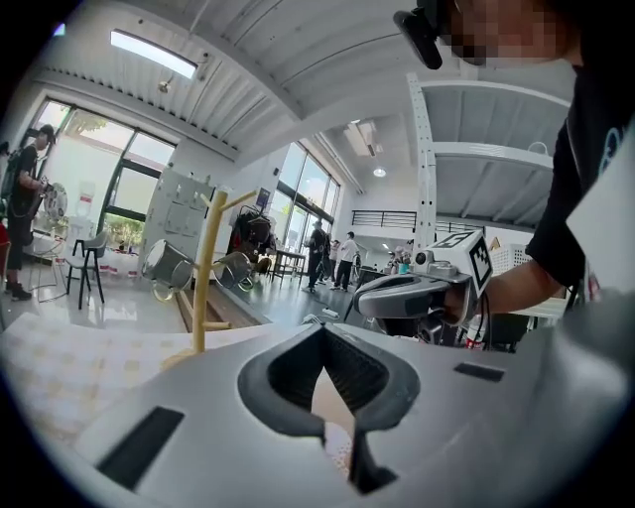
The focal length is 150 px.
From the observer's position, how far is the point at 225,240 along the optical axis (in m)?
2.45

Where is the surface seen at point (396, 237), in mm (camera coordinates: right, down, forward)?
(3234, -533, 5948)

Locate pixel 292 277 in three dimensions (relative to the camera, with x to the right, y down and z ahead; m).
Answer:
(-0.784, 0.761, 4.090)

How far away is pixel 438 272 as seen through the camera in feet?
0.52

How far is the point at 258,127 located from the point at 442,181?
281.7 centimetres

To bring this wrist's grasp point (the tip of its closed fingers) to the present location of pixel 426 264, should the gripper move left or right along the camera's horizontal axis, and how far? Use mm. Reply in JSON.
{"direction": "right", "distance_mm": 138}

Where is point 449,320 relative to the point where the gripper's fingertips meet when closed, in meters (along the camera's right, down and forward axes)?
(0.141, 0.028, 0.020)

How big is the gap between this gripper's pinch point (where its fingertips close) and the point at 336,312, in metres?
2.39

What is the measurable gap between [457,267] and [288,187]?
4.85 metres

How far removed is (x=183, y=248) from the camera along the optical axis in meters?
1.91

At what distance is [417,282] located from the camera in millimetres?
157

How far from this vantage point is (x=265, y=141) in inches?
81.75

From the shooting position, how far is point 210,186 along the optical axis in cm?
213.7

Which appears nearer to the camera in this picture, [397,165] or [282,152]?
[282,152]

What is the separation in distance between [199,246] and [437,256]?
9.642ft

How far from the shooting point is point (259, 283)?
9.869 feet

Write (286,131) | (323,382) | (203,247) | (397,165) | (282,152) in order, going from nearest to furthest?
(203,247) → (323,382) → (286,131) → (282,152) → (397,165)

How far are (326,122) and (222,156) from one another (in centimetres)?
238.1

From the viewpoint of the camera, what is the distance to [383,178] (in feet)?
20.19

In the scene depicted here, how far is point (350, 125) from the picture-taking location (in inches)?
155.61

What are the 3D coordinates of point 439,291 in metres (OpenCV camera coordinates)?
(0.127, 0.044, 0.132)

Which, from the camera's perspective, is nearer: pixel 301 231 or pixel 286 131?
pixel 286 131

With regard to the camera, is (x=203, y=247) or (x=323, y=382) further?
(x=323, y=382)

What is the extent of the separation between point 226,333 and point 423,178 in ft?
2.42

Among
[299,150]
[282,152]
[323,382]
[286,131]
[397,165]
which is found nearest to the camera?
[323,382]

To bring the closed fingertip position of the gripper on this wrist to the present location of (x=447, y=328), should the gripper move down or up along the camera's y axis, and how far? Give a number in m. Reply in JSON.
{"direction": "down", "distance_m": 0.039}

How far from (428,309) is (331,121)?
216.2cm
